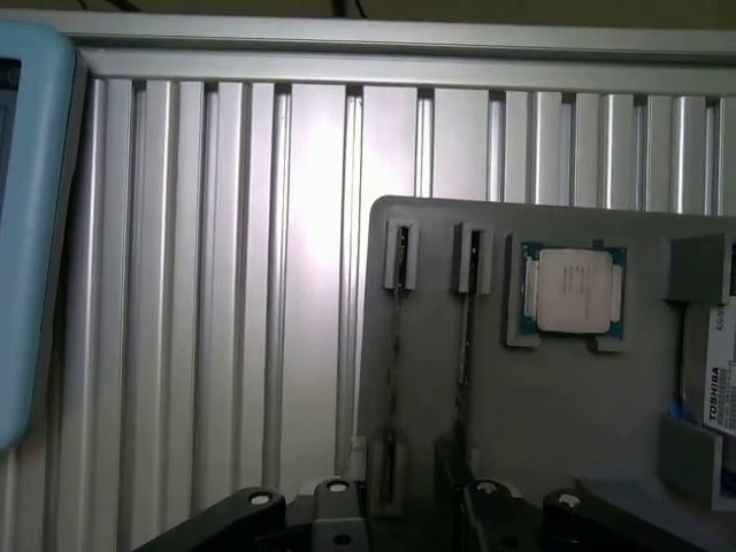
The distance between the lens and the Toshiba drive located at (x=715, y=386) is 20.9 centimeters.
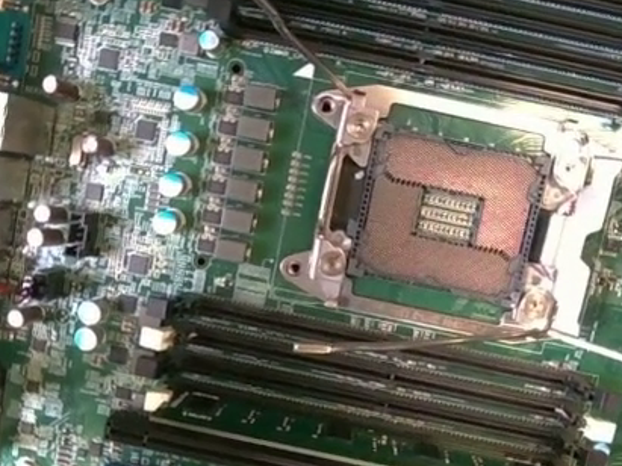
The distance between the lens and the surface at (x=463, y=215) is 20.1 centimeters.
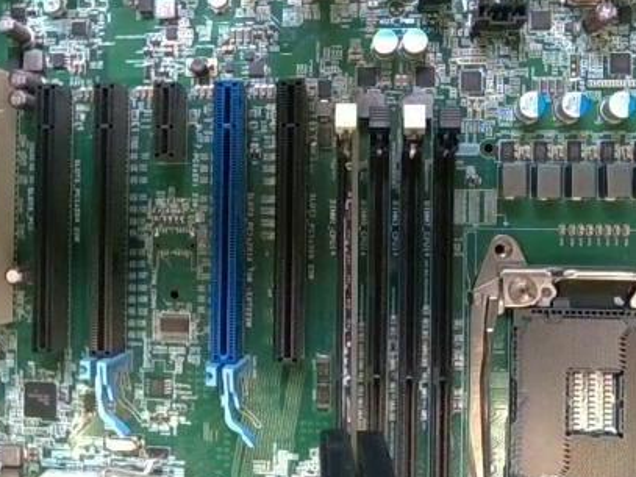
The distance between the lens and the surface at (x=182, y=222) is 20.7 centimeters.
